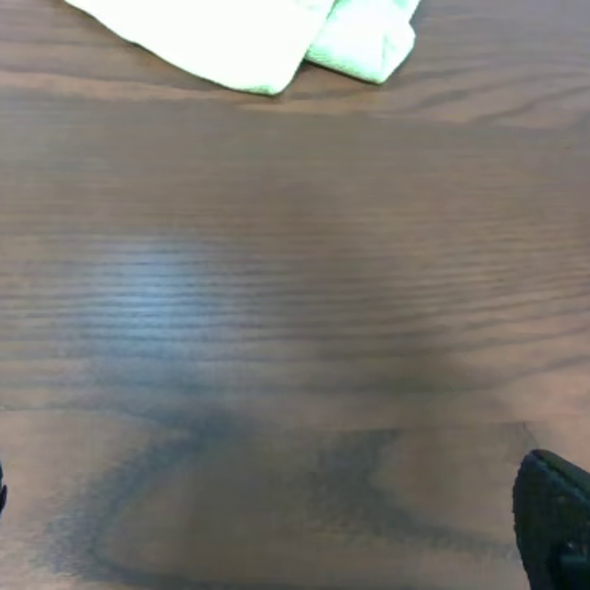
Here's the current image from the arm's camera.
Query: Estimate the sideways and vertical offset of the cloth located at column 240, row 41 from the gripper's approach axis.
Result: Move the gripper 11 millimetres left and 76 millimetres up.
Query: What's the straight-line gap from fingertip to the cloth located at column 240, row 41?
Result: About 267 millimetres from the cloth located at column 240, row 41.
